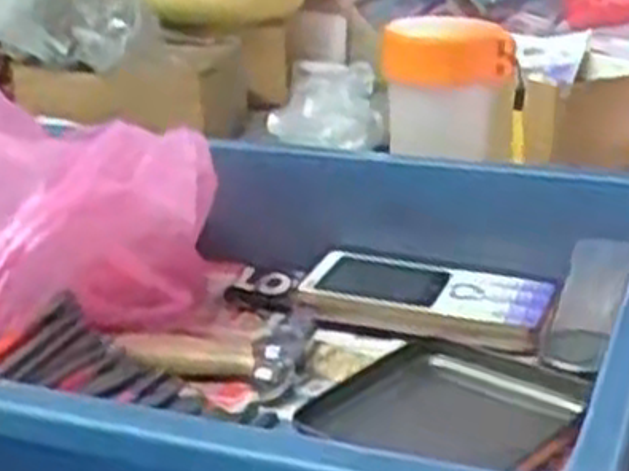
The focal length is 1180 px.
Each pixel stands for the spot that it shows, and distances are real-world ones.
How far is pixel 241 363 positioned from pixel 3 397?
6.37 inches

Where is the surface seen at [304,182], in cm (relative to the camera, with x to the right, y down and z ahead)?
(-0.5, -2.8, 63.0)

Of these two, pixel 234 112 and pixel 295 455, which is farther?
pixel 234 112

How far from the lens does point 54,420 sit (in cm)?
37.8

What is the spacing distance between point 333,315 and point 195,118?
31.8cm

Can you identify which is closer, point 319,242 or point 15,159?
point 15,159

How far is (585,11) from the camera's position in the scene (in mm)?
1297

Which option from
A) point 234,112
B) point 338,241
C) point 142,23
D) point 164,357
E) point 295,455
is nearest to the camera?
point 295,455

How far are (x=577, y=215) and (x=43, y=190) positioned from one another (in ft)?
0.842

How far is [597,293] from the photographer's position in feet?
1.702

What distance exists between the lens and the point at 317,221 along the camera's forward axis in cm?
63.6

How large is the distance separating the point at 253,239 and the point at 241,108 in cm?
32.5

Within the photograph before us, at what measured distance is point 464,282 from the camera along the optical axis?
0.583 m

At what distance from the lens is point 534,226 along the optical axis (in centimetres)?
58.7

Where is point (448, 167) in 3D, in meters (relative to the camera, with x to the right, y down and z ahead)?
(0.068, -0.034, 0.600)

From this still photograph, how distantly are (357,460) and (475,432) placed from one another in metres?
0.183

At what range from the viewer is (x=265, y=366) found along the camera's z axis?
1.709ft

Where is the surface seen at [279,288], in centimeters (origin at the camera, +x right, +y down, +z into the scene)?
(-1.8, 2.7, 60.9)

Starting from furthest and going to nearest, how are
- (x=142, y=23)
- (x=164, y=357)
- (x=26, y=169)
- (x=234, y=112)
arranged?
1. (x=234, y=112)
2. (x=142, y=23)
3. (x=164, y=357)
4. (x=26, y=169)

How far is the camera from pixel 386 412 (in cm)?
52.3

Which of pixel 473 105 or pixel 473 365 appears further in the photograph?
pixel 473 105

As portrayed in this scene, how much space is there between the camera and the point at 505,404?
51.1cm

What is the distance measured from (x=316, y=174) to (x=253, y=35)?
1.350 ft
